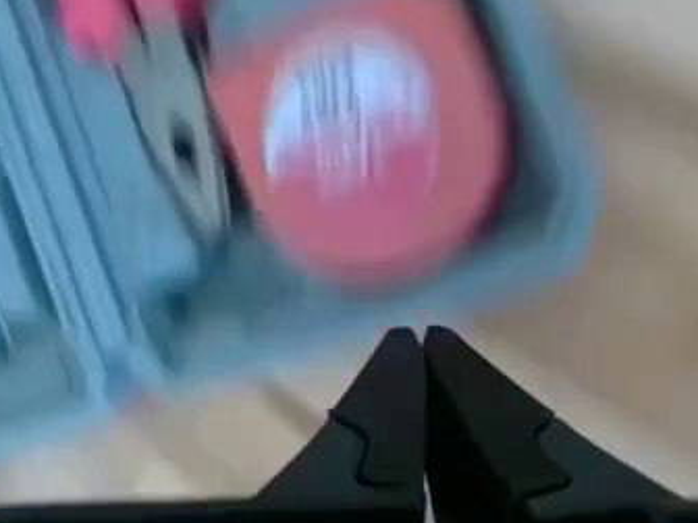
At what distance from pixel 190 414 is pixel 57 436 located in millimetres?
57

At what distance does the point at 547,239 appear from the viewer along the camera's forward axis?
0.145 m

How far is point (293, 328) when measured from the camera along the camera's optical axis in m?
0.173

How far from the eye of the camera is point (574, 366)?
14.6 cm

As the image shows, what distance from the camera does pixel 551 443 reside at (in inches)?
2.67

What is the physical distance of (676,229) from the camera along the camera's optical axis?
134 millimetres

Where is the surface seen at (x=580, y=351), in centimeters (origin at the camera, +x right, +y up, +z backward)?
(5.0, -2.0, -14.5)

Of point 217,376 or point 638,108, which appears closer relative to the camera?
point 638,108

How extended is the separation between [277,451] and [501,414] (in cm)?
11.9

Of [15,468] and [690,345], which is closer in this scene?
[690,345]

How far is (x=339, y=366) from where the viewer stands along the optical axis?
17.1 centimetres

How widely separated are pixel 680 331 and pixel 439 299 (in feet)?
0.171

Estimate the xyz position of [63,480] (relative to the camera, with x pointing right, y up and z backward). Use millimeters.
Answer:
(-93, -72, -222)

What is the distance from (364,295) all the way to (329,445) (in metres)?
0.096

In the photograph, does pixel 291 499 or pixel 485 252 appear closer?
pixel 291 499

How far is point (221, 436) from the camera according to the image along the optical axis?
0.626 ft

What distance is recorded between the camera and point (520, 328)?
0.150 meters

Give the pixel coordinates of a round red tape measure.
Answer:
[358, 131]
